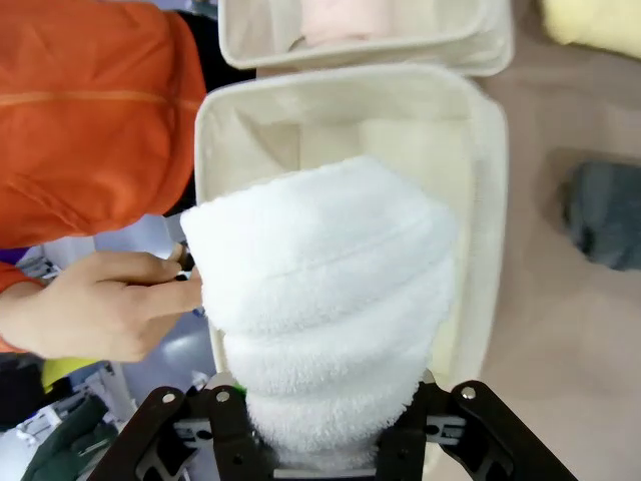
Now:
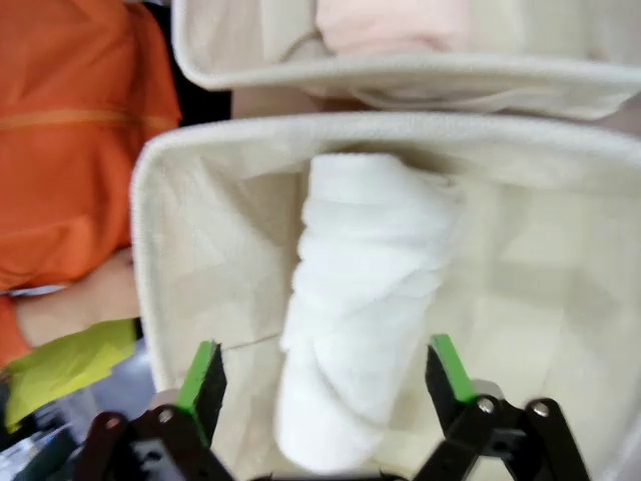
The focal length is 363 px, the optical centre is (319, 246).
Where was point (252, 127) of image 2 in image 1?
[265, 82]
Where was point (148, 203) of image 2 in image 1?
[205, 131]
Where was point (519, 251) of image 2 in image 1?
[441, 166]
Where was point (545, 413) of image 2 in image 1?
on the gripper
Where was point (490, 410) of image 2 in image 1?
on the gripper
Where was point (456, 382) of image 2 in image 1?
on the gripper
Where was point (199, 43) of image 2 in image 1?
[233, 43]
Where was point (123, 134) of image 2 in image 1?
[163, 112]
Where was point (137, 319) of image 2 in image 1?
hidden
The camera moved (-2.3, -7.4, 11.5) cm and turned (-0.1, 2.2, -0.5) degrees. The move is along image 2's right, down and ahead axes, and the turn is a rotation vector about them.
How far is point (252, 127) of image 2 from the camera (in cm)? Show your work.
In image 1: (265, 82)
Lens distortion: too large to triangulate
Depth ≈ 11.2 cm
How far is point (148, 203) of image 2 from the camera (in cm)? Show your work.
In image 1: (205, 131)
Lens distortion: too large to triangulate
Depth ≈ 15.4 cm
